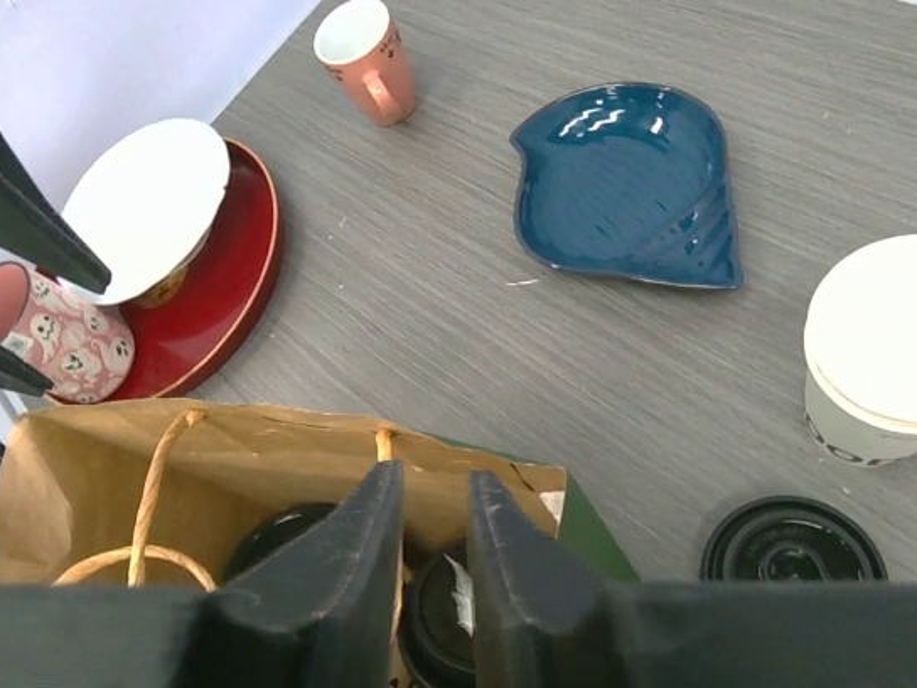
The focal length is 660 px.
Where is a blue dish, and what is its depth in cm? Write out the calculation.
Location: (622, 198)
Edge pixels: (518, 192), (729, 184)
Size in the image = √((729 - 518)² + (192 - 184)²) = 211 px
Real size ≈ 14.7 cm
Distance from the camera = focal length × real size / size in the image = 660 × 14.7 / 211 = 46.0 cm
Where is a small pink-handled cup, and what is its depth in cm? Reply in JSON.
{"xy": [80, 344], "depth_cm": 55.6}
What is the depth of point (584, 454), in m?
0.440
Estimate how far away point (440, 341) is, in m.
0.509
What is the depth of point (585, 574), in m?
0.085
